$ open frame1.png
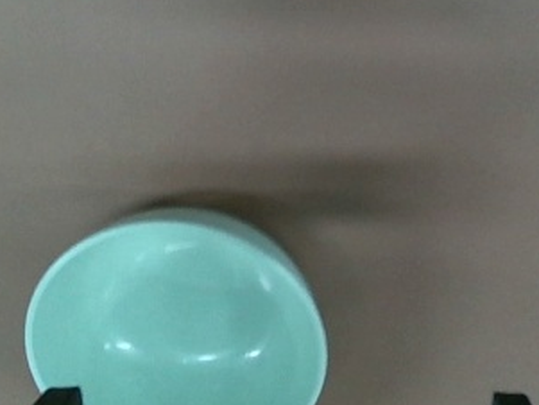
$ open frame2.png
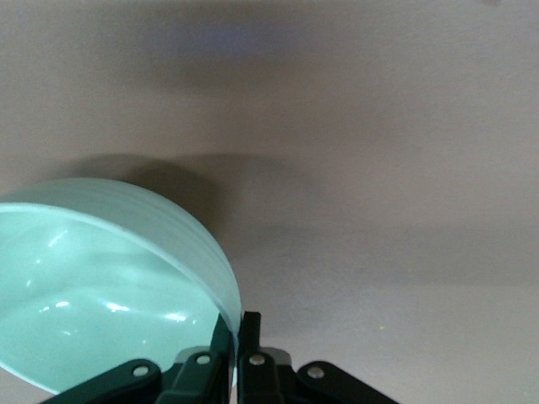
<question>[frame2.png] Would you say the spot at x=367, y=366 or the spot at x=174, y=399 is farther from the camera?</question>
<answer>Seen from the camera, of the spot at x=367, y=366 and the spot at x=174, y=399 the further one is the spot at x=367, y=366.</answer>
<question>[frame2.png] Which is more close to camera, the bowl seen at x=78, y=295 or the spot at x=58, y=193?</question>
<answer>Looking at the bowl seen at x=78, y=295 and the spot at x=58, y=193, the camera sits closer to the spot at x=58, y=193.</answer>
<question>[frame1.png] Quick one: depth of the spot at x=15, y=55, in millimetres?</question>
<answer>The spot at x=15, y=55 sits 319 millimeters from the camera.</answer>
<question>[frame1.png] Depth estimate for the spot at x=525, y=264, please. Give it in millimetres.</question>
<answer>The range from the camera to the spot at x=525, y=264 is 342 millimeters.</answer>
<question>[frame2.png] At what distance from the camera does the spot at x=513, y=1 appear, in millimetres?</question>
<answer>The distance from the camera to the spot at x=513, y=1 is 127 millimeters.</answer>
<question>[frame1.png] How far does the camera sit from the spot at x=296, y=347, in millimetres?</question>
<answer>The distance from the camera to the spot at x=296, y=347 is 340 millimeters.</answer>
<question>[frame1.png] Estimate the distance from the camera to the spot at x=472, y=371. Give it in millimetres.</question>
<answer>The depth of the spot at x=472, y=371 is 373 millimeters.</answer>
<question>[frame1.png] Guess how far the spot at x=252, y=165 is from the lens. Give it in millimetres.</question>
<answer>Looking through the camera, the spot at x=252, y=165 is about 333 millimeters away.</answer>
